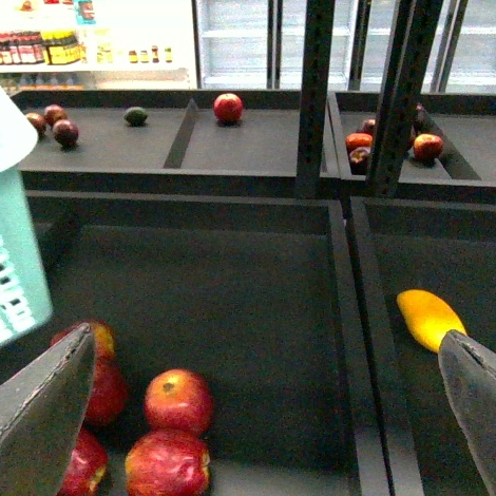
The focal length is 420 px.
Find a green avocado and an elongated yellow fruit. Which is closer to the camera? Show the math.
Green avocado: pixel (134, 115), depth: about 139.9 cm
Elongated yellow fruit: pixel (427, 313), depth: about 60.2 cm
Compare the depths: 60.2 < 139.9
Answer: elongated yellow fruit
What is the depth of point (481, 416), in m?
0.09
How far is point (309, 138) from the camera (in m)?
0.81
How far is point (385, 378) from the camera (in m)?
0.49
